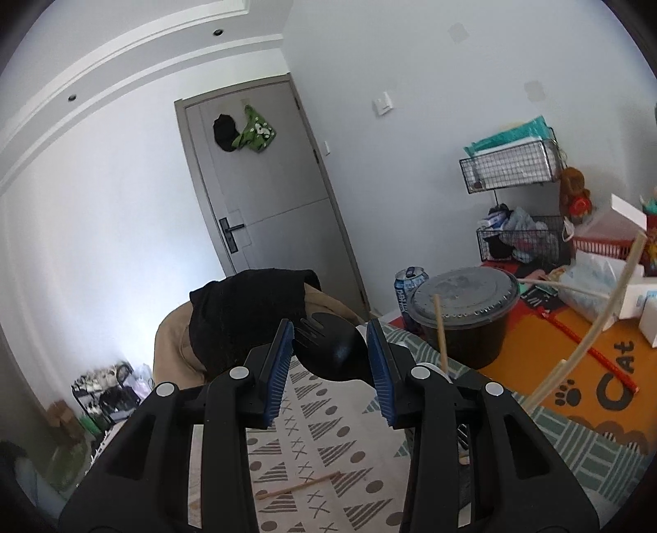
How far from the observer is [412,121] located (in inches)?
32.55

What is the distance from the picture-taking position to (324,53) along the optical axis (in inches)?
41.54

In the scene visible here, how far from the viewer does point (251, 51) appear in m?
1.38

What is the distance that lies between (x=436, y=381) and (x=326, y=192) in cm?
174.7

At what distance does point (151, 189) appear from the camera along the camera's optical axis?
51.14 inches

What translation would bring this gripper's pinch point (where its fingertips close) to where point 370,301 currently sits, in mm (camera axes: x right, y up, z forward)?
(320, -259, 1766)

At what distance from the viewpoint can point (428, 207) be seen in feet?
3.16

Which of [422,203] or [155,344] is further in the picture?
[422,203]

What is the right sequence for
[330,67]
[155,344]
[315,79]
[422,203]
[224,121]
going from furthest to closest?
[224,121]
[315,79]
[330,67]
[422,203]
[155,344]

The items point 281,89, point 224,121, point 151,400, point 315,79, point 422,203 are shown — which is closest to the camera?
point 151,400

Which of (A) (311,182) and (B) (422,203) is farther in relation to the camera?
(A) (311,182)

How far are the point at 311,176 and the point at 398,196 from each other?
77.4cm

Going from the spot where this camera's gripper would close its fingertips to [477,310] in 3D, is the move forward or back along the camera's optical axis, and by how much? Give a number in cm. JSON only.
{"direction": "forward", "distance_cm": 12.8}

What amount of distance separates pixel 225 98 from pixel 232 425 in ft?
6.26

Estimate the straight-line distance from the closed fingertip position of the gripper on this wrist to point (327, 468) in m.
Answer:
0.21

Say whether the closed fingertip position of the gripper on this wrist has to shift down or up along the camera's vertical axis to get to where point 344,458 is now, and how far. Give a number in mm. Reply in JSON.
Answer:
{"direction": "down", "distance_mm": 187}

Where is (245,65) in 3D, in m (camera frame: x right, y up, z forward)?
(-0.616, 1.472, 1.387)

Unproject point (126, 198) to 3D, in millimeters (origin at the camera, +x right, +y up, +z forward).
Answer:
(-1333, 425, 1233)

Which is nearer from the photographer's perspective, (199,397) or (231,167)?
(199,397)

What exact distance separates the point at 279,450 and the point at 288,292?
13.61 inches

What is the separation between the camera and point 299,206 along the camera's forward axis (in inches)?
66.04

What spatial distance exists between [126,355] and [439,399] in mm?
2058

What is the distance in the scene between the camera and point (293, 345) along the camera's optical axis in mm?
114

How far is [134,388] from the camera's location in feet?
3.87

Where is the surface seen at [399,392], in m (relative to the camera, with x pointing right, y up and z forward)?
(0.023, -0.041, 0.071)

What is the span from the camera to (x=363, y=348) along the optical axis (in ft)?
0.37

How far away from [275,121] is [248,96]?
0.974 ft
